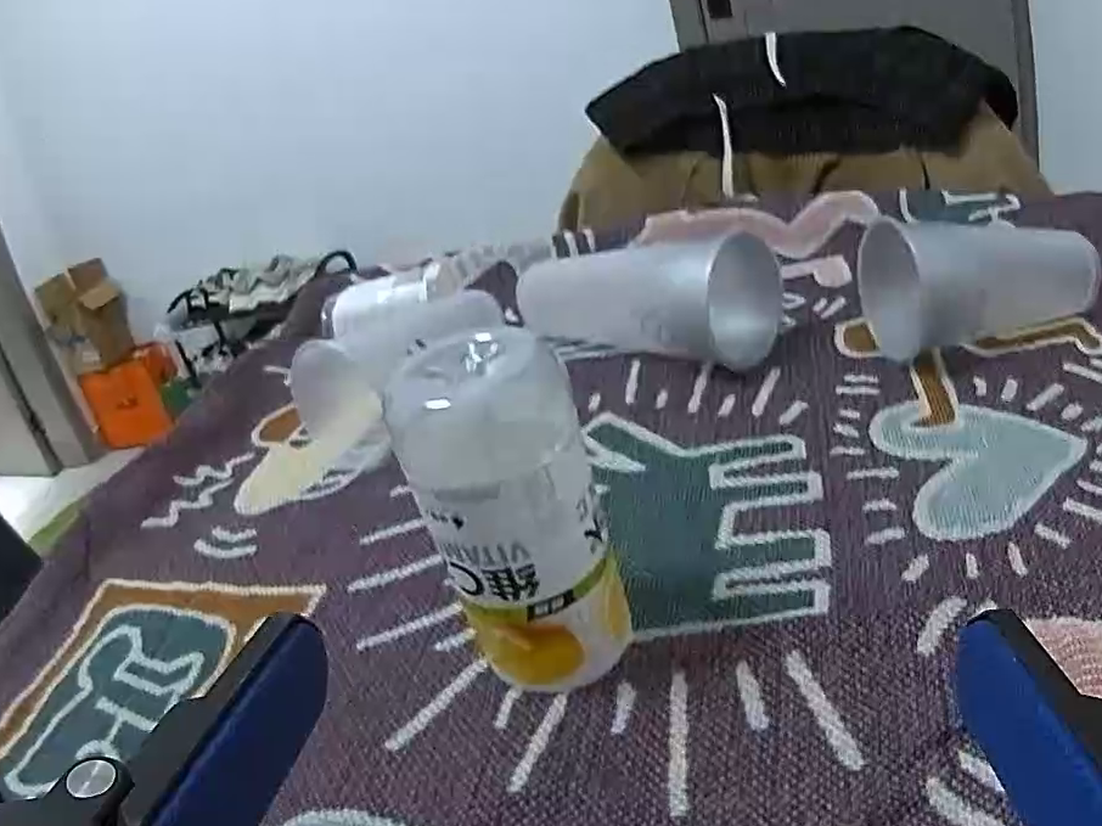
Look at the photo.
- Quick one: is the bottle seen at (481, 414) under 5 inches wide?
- yes
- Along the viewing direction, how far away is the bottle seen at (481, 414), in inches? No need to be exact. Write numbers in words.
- nine inches
